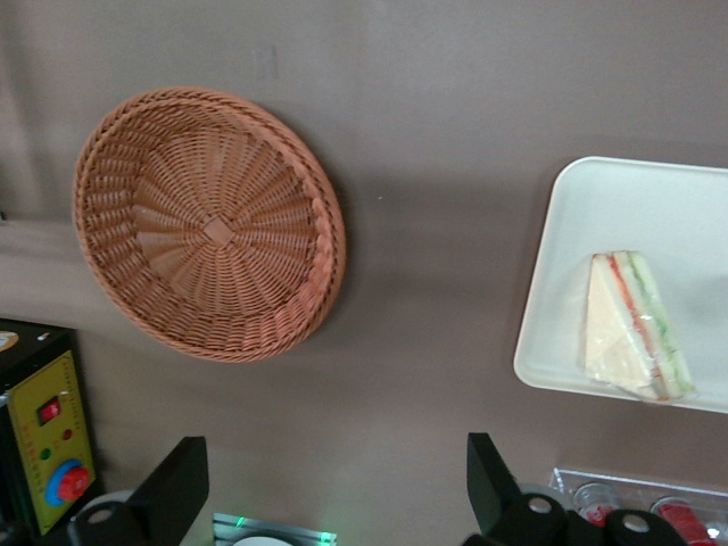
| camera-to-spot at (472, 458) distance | 136mm. |
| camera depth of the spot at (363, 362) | 552mm. |
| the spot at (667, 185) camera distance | 429mm. |
